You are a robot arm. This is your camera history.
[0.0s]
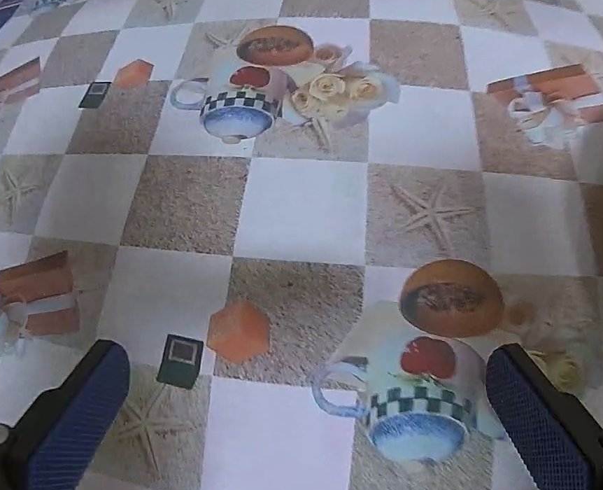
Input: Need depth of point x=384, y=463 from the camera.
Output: Roughly 6.8 inches from the viewpoint.
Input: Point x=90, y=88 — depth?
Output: The depth is 10.8 inches.
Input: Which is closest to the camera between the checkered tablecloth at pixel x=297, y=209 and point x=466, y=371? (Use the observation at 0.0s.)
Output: Point x=466, y=371, it seems.
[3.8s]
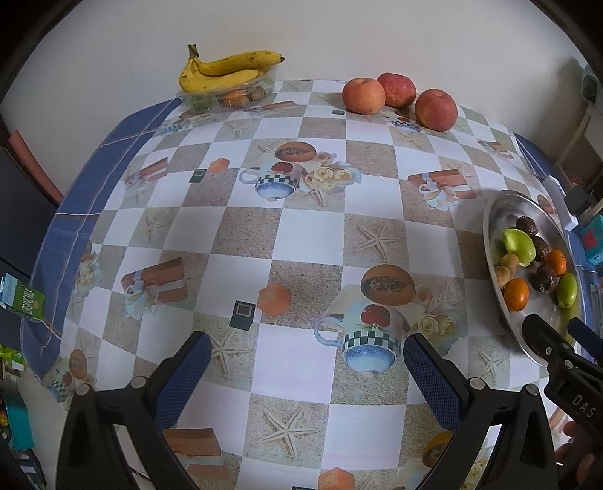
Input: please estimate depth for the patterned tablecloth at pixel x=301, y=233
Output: That's 9.0 inches.
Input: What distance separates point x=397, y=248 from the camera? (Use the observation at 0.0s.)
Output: Looks like 8.4 inches.
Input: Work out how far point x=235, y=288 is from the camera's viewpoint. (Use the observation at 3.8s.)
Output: Looks like 8.2 inches.
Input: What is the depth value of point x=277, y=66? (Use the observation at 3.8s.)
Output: Somewhere near 13.0 inches.
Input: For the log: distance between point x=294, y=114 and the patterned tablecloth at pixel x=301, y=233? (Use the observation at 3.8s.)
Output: About 9.0 inches.
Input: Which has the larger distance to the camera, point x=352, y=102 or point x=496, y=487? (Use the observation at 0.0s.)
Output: That would be point x=352, y=102.
